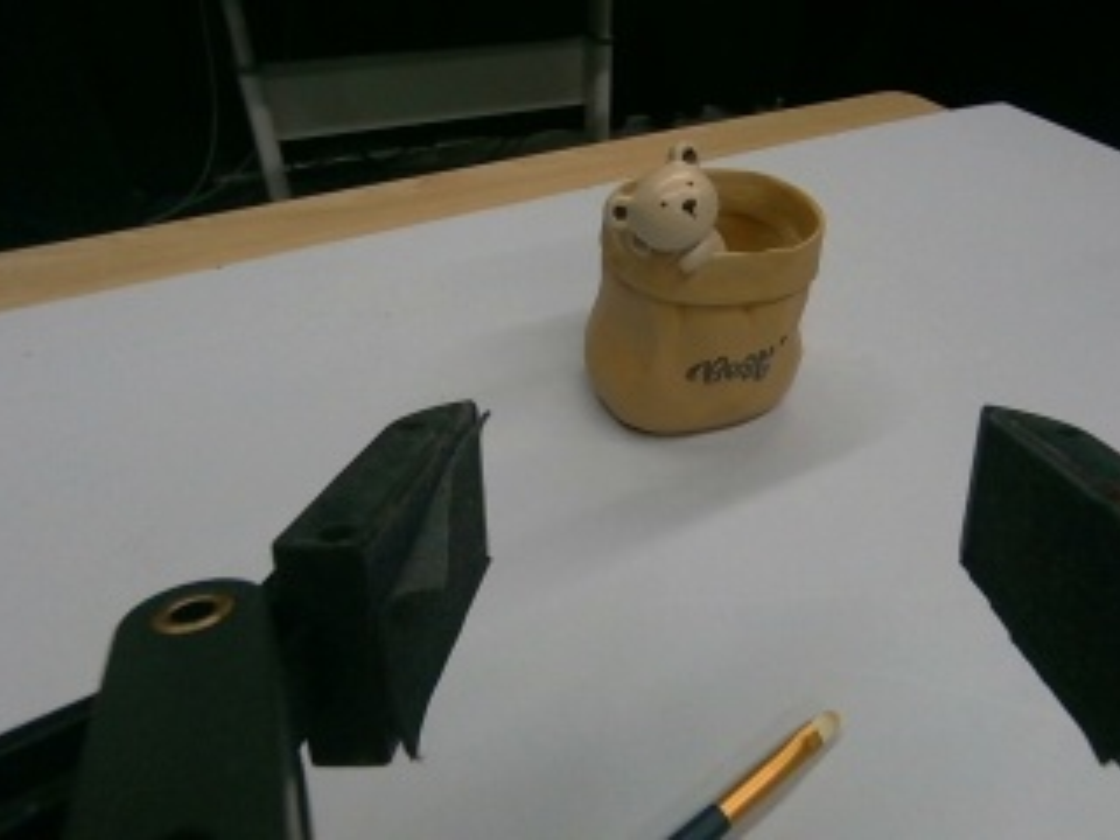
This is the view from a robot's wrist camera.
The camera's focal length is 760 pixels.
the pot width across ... 2.8 inches.
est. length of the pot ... 4.1 inches.
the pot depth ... 10.0 inches.
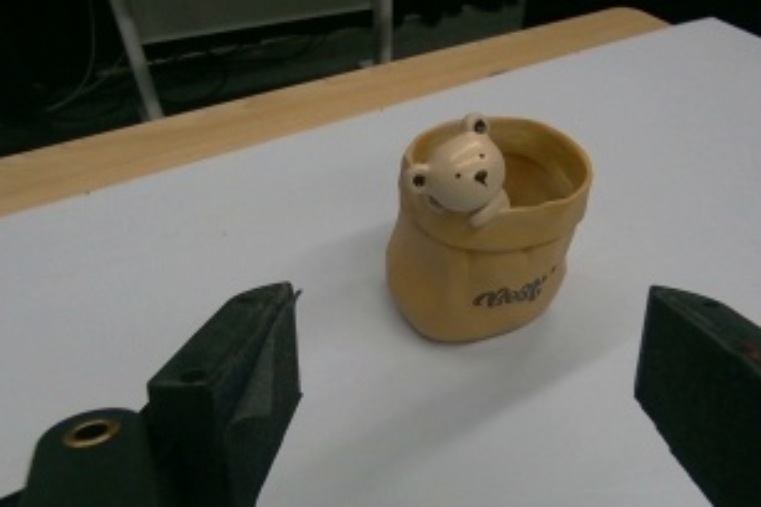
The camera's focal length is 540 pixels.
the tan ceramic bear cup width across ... 2.9 inches.
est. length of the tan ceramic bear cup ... 4.1 inches.
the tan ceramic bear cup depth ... 8.0 inches.
